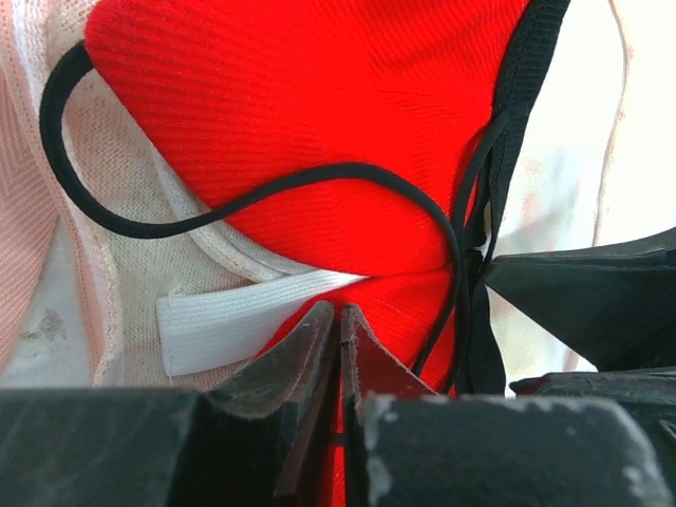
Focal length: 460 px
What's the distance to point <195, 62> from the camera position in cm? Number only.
10.2
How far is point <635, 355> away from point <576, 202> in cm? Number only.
13.2
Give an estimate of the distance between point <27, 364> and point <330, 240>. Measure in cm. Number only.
8.2
